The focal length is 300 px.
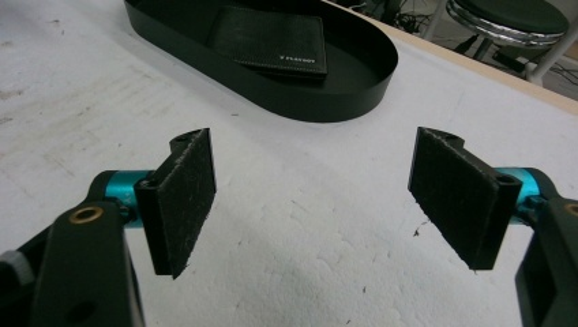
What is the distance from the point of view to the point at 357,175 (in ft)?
0.692

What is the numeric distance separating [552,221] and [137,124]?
0.232m

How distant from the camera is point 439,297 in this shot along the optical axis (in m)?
0.162

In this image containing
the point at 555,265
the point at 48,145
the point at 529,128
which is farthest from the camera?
the point at 529,128

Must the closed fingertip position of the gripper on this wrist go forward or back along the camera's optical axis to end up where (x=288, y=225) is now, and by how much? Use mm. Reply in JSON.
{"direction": "forward", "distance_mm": 67}

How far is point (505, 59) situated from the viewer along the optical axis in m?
1.667

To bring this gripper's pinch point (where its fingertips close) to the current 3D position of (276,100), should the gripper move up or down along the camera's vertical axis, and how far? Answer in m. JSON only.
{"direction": "up", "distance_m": 0.056}

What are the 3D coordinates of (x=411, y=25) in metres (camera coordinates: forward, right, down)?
(1.762, 0.732, -0.826)

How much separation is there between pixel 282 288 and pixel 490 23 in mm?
934

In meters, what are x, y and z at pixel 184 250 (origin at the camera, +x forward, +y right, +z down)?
(0.085, -0.030, 0.025)

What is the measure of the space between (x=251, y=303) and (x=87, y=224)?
106mm

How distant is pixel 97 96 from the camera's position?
0.762ft

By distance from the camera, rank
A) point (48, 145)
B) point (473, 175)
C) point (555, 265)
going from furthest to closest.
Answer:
point (48, 145)
point (473, 175)
point (555, 265)

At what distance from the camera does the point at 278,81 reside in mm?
268

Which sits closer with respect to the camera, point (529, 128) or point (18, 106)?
point (18, 106)

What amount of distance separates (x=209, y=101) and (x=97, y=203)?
18.3 centimetres

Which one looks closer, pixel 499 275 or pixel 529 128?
pixel 499 275

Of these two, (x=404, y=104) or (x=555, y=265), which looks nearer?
(x=555, y=265)

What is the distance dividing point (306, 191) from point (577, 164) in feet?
0.773

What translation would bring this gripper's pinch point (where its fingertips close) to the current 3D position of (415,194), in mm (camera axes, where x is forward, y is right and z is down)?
(5, 41, 6)

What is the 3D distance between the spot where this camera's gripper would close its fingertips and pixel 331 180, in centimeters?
9.6

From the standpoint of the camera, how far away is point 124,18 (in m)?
0.312

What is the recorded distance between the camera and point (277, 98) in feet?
0.754

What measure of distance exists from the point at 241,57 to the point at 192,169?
0.197 m

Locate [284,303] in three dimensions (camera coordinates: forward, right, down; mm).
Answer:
(151, -2, 72)

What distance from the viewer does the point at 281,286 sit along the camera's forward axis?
0.512 feet

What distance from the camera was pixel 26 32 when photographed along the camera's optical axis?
27.6 cm
